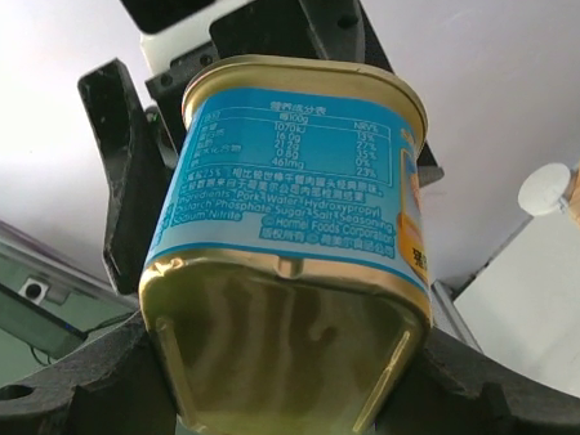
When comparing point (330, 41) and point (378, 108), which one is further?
point (330, 41)

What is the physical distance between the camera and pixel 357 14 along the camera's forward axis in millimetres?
179

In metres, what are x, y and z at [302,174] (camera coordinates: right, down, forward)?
(0.002, -0.008, 0.090)

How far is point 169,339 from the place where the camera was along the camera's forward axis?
9.3 cm

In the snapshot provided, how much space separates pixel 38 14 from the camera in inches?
25.31

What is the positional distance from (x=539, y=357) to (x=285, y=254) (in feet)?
2.175

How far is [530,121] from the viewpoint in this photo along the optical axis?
2.519 ft

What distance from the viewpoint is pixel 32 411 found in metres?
0.058

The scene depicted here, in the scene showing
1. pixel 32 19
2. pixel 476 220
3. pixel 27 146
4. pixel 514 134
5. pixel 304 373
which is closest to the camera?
pixel 304 373

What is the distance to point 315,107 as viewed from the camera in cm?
10.0

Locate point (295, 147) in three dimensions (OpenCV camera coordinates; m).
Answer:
(0.001, -0.013, 0.094)

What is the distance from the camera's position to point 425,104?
74.6 centimetres

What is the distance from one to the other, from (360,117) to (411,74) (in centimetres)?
67.0

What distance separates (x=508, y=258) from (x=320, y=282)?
0.766 m

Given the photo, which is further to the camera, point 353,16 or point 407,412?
point 353,16

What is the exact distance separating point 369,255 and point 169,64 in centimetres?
18.5

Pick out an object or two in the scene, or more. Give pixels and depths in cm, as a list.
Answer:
- flat gold-blue tin [293, 184]: 8.8 cm

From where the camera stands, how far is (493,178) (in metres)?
0.808
